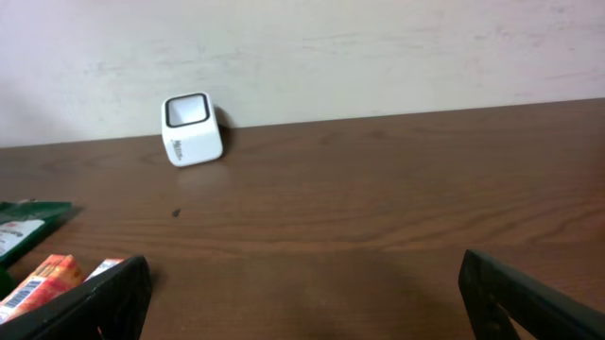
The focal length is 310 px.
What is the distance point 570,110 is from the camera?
52.9cm

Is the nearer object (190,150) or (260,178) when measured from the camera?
(260,178)

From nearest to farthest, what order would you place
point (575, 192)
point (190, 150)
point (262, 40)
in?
1. point (575, 192)
2. point (190, 150)
3. point (262, 40)

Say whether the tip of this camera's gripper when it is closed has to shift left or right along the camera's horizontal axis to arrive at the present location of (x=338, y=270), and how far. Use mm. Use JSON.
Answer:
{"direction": "right", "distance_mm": 38}

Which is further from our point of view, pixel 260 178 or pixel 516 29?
pixel 516 29

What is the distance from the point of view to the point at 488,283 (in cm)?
8.1

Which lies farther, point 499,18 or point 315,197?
point 499,18

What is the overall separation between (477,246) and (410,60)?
1.185 feet

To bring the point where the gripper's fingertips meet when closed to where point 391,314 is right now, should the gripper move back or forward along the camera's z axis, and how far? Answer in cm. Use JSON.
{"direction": "forward", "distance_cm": 15.4}

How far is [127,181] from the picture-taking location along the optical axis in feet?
1.589

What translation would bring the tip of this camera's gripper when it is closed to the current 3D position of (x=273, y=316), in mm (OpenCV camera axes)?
(-22, 91, 164)

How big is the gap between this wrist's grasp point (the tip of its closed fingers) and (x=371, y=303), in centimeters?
19.3

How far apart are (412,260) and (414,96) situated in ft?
1.227

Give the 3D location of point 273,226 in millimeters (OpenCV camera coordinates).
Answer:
(-30, 67, 356)

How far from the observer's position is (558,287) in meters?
0.252

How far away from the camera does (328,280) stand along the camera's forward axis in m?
0.285

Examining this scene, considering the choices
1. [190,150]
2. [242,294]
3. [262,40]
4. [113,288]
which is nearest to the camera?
[113,288]

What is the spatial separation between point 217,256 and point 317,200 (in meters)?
0.136

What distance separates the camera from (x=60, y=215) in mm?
422

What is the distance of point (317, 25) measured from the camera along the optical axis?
516 mm

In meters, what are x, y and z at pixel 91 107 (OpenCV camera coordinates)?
(-0.423, -0.125, 0.616)

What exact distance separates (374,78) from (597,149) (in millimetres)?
336

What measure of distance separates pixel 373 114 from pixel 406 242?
33.7 cm

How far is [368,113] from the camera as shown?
1.951 feet

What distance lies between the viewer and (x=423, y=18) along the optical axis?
50.3 centimetres

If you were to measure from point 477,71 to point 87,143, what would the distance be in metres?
0.780

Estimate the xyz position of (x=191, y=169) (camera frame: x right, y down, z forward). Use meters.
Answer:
(-0.175, 0.001, 0.494)
